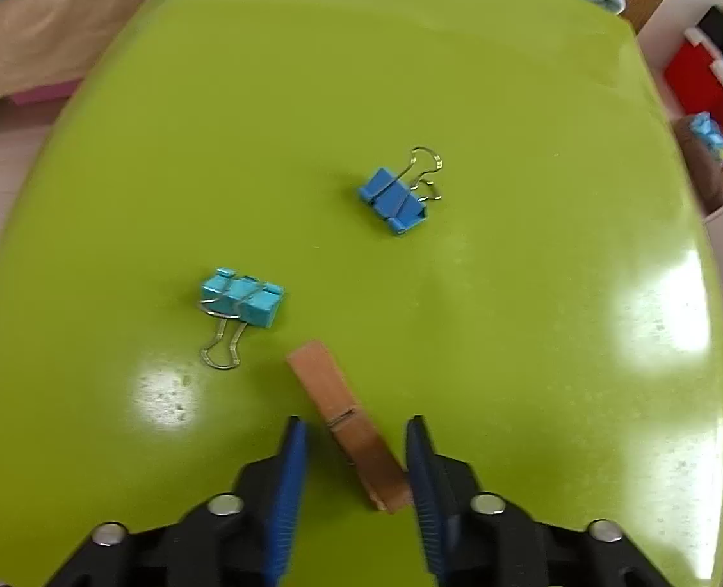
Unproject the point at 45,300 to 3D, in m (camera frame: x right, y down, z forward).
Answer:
(-0.130, -0.001, 0.124)

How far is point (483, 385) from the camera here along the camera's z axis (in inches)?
5.42

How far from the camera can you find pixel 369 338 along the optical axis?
0.452ft

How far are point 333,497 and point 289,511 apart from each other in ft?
0.14

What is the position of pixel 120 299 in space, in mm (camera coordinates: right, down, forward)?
(-91, 0, 129)

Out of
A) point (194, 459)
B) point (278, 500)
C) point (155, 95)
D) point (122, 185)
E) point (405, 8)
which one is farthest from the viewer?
point (405, 8)

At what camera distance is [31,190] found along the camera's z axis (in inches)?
5.59

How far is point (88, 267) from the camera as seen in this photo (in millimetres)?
132

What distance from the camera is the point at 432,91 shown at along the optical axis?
7.52 inches

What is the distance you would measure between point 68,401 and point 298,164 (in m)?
0.13

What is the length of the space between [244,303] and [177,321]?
2.8cm

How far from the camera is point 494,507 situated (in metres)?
0.07

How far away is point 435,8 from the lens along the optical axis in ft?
0.76

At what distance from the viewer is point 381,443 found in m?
0.11

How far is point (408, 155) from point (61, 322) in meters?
0.16

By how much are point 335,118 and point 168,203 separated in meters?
0.09

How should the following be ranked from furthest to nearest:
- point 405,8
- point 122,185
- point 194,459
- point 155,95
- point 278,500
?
point 405,8, point 155,95, point 122,185, point 194,459, point 278,500

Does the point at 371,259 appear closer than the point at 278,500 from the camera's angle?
No

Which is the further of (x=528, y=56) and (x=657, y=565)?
(x=528, y=56)

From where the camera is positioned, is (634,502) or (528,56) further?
(528,56)

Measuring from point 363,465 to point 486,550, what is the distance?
5.4cm

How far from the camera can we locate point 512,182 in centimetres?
17.5

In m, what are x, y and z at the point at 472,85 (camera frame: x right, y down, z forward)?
(0.064, -0.122, 0.200)
